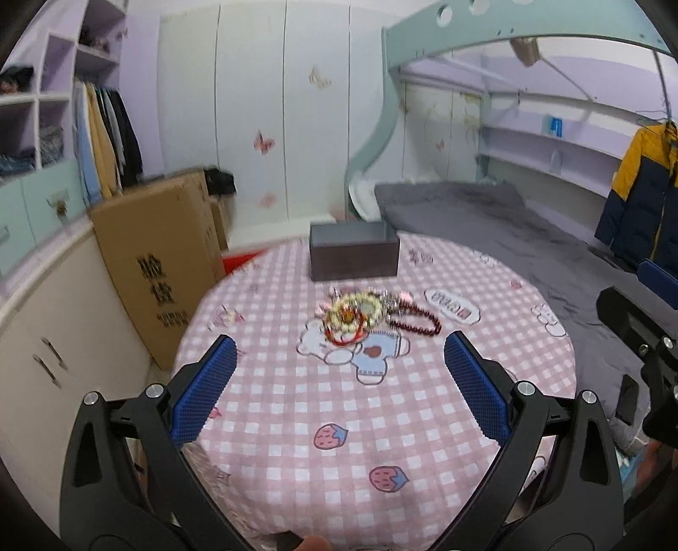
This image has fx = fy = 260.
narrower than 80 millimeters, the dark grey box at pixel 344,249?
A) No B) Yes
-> A
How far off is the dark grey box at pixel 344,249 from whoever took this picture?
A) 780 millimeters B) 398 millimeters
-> B
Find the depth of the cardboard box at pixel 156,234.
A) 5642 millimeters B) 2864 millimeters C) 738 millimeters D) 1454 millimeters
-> C
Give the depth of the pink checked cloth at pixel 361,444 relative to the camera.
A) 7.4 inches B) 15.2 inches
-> A
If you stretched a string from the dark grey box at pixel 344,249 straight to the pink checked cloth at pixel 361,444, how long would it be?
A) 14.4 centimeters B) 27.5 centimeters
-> B
